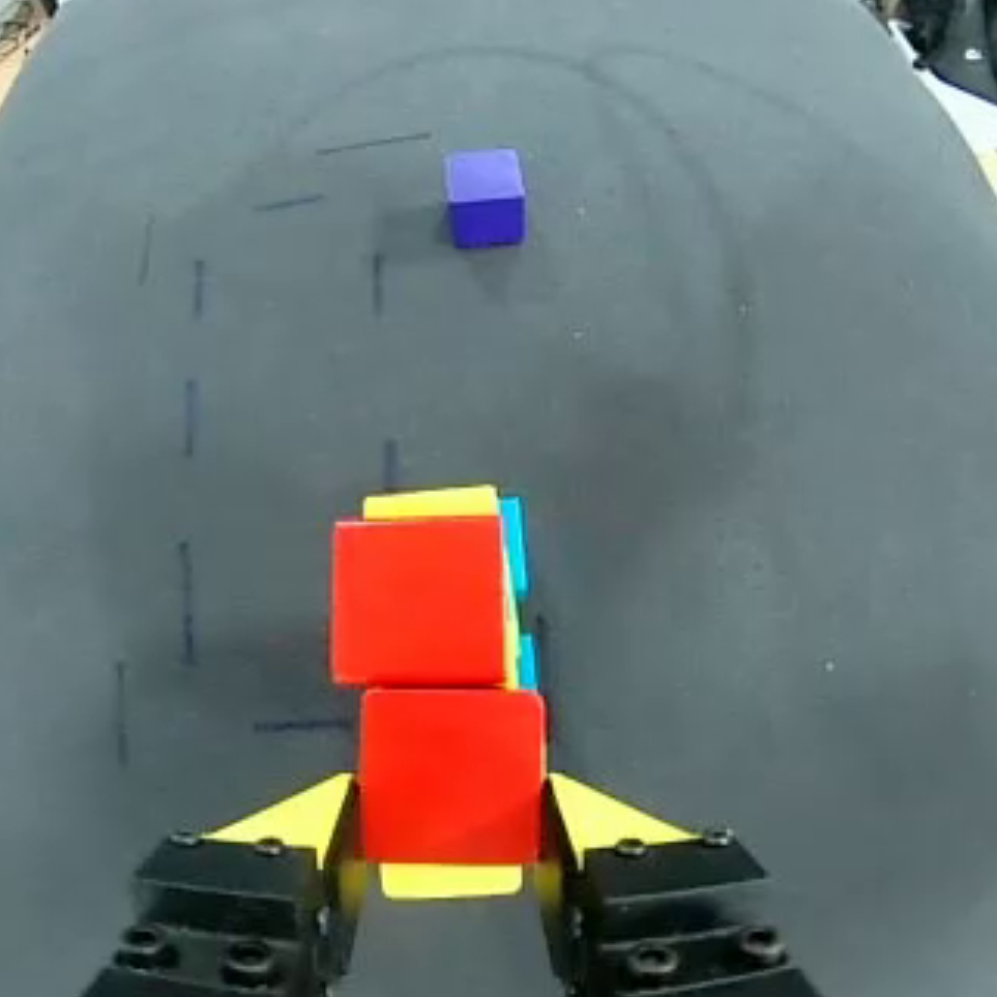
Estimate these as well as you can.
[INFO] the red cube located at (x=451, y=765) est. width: 3.0 cm
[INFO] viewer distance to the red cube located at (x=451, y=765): 10.1 cm
